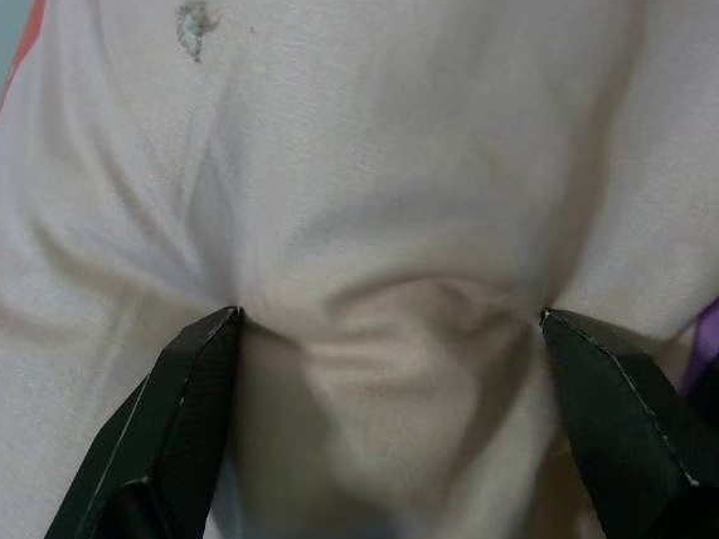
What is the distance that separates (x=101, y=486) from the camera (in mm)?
65

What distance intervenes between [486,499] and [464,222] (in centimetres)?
4.8

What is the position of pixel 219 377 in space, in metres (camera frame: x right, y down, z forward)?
(-0.025, 0.019, 0.090)

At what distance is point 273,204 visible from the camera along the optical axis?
91mm

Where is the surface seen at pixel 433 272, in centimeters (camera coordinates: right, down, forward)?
(1.3, 0.1, 9.0)

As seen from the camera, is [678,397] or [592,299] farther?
[592,299]

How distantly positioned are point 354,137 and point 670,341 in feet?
0.238

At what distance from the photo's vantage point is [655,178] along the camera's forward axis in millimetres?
97

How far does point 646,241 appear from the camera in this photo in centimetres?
9.9

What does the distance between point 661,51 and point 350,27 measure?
0.058m

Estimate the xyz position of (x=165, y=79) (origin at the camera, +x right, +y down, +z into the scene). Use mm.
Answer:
(-38, -37, 99)

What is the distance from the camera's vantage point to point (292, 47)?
0.085 meters

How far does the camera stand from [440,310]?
90 millimetres

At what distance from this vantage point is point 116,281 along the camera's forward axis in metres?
0.105

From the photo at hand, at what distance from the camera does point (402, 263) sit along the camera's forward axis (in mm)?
88

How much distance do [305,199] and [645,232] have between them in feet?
0.214

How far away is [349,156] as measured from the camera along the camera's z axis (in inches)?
3.30

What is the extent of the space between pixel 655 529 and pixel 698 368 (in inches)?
1.55

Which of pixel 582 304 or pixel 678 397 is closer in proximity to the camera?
pixel 678 397

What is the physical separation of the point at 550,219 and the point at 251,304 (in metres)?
0.059
